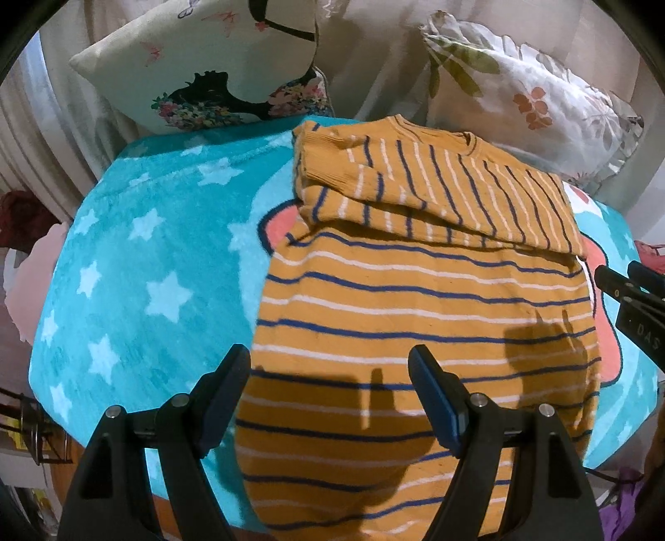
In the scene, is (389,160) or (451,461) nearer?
(451,461)

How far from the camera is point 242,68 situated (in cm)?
21.8

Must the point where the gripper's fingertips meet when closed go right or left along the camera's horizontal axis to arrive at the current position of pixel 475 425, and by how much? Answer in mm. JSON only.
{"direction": "right", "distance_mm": 45}

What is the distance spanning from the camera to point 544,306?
0.671 feet

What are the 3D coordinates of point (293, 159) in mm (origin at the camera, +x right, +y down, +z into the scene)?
(-46, -150, 295)

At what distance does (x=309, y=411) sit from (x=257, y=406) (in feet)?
0.126

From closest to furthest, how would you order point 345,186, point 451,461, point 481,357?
point 451,461 → point 481,357 → point 345,186

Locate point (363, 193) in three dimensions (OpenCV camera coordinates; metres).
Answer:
(0.032, -0.080, 0.229)

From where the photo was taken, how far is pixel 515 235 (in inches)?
8.65

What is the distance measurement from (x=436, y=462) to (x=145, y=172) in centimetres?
50.8

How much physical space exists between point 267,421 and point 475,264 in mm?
233

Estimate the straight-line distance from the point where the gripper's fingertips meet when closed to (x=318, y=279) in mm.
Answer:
79

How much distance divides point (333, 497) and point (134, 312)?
249 mm

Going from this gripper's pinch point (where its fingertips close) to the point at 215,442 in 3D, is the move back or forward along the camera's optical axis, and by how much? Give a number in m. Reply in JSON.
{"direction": "back", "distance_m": 0.065}

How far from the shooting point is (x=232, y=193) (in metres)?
0.270

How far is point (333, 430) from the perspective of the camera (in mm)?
161

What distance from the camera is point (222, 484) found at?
143 mm

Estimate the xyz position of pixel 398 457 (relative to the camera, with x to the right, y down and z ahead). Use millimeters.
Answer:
(48, 124, 142)

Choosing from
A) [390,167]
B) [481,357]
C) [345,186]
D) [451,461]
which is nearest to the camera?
[451,461]

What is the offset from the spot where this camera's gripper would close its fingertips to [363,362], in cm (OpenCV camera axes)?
(2.6, 2.8, 5.4)

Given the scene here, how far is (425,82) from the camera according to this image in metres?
0.287

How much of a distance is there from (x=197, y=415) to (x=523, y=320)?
0.878 feet

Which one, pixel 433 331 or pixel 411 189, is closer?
pixel 433 331

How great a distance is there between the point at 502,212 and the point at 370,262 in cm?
17.2

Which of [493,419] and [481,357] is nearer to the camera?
[493,419]

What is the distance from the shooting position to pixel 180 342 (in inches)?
7.72

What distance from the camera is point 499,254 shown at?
0.748ft
